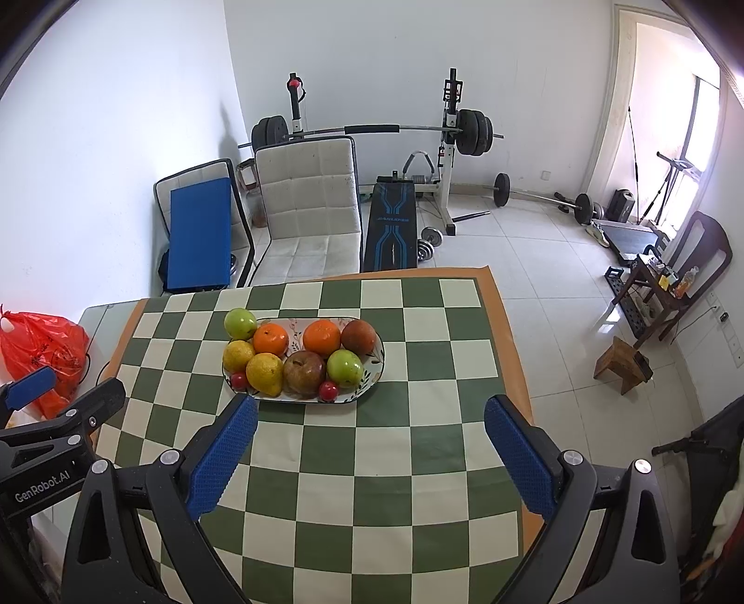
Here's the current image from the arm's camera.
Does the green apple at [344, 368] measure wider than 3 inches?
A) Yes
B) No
B
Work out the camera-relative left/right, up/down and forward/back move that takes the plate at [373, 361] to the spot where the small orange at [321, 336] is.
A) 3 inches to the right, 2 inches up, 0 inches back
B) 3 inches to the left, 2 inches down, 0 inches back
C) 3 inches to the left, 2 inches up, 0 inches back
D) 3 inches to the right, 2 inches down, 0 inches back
C
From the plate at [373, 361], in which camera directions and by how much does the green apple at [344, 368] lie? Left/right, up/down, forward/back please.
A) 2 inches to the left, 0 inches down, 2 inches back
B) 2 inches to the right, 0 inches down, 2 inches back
A
